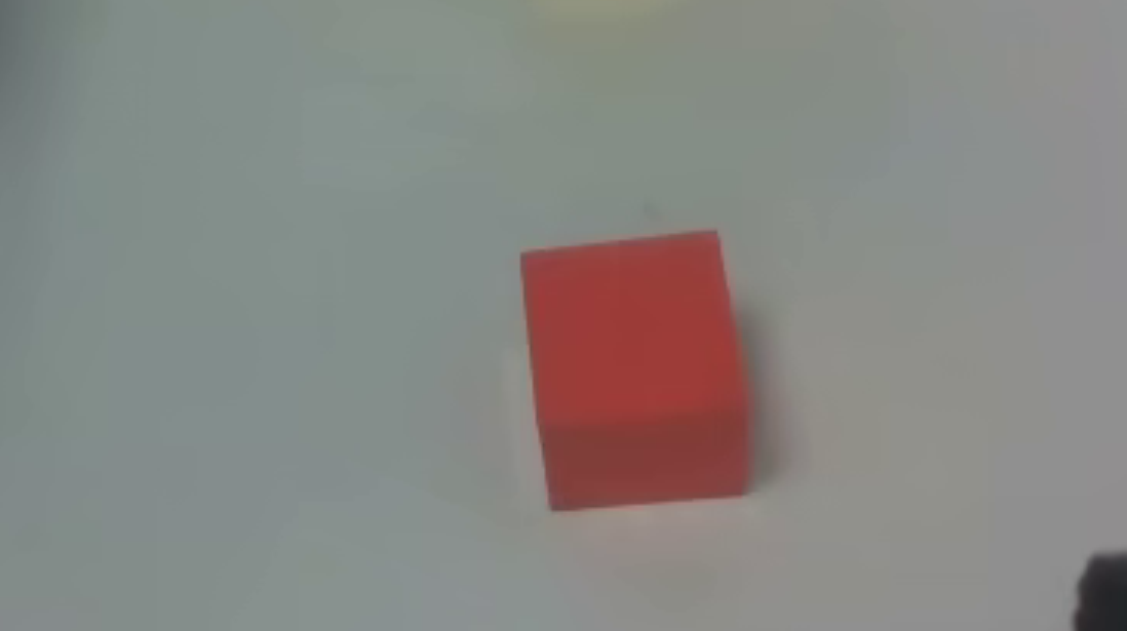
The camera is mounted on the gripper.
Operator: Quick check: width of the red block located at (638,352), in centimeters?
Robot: ~4.0 centimeters
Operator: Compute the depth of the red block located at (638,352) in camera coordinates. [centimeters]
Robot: ~36.6 centimeters
